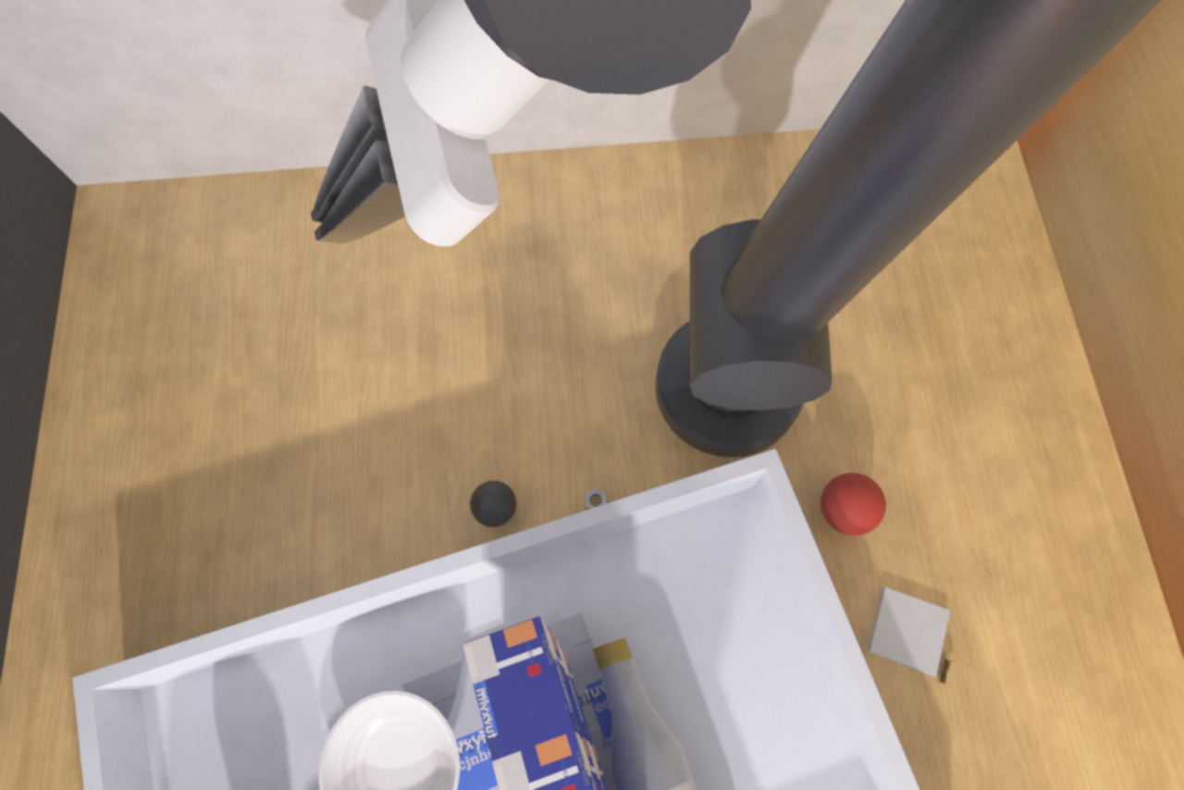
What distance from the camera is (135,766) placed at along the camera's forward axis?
0.660 meters

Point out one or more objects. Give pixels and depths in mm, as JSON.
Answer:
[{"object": "ball", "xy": [493, 503], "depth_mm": 717}]

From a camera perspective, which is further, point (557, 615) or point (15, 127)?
point (15, 127)

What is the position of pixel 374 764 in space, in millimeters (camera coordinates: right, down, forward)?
(-179, 303, 661)

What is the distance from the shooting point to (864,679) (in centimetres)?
63.5

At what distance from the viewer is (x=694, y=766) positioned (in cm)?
67.9

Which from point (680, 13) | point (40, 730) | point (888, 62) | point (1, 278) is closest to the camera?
point (680, 13)

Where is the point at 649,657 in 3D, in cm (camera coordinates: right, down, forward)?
(5.1, 23.1, 70.9)

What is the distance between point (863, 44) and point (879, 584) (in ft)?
1.694

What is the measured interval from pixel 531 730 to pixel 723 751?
9.00 inches

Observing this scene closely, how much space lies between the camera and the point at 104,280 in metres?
0.842

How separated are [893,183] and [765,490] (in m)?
0.366

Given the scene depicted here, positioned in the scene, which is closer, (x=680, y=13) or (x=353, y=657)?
(x=680, y=13)

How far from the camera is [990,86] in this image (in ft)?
1.109

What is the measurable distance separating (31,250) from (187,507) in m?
0.306

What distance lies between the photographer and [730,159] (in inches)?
35.04

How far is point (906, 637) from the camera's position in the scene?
71.0 centimetres

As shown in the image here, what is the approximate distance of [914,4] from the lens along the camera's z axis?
352mm
